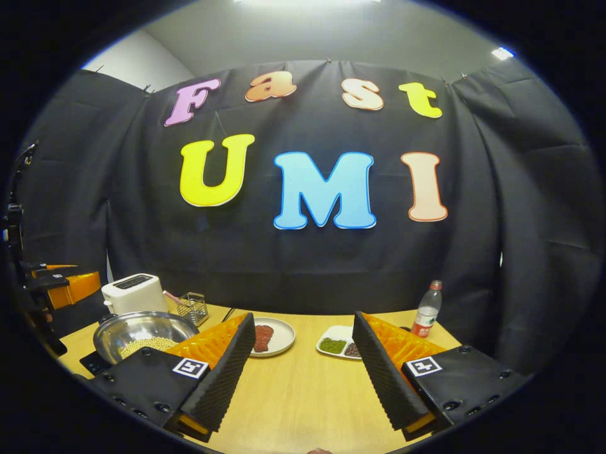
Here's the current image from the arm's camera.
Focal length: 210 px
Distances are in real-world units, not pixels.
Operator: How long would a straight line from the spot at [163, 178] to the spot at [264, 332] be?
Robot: roughly 80 centimeters
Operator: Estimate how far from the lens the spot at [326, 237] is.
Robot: roughly 69 centimeters
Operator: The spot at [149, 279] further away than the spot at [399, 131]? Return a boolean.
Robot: false
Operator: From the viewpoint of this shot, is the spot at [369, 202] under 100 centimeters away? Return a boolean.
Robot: true
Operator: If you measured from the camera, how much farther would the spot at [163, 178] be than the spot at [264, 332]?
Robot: roughly 21 centimeters
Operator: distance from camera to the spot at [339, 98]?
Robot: roughly 71 centimeters
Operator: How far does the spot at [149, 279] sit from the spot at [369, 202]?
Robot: roughly 82 centimeters
